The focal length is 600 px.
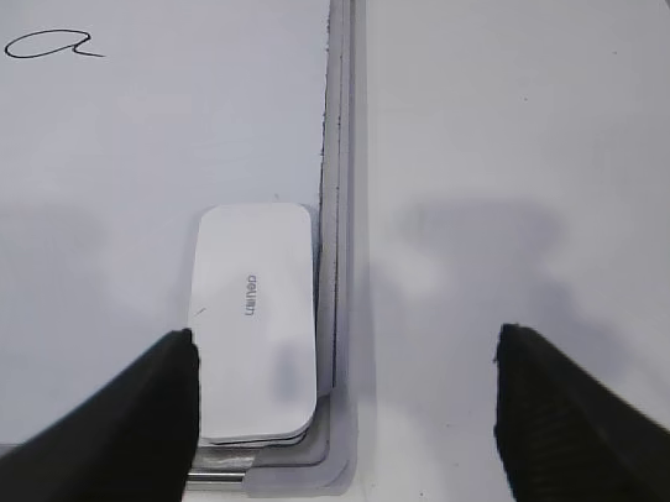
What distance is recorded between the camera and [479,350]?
33.2 centimetres

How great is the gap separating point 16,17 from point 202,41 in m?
0.153

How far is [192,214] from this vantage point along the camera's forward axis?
0.377m

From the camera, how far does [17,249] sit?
0.362 m

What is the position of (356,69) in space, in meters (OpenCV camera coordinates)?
(0.017, -0.139, 0.463)

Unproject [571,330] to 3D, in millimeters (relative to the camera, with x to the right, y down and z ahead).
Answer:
(133, 45, 338)

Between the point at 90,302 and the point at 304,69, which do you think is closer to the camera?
the point at 90,302

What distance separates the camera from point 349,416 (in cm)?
29.2

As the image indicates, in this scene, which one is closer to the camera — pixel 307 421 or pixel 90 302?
pixel 307 421

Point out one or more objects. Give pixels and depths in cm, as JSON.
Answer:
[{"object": "eraser", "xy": [257, 320], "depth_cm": 29.3}]

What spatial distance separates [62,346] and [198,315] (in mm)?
85

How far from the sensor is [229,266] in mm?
313

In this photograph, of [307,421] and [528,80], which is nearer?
[307,421]

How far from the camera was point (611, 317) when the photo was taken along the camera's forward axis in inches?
13.51

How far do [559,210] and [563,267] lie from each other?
44 millimetres

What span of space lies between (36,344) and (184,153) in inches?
5.91

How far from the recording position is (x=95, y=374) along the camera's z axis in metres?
0.317

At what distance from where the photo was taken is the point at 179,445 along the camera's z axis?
10.7cm
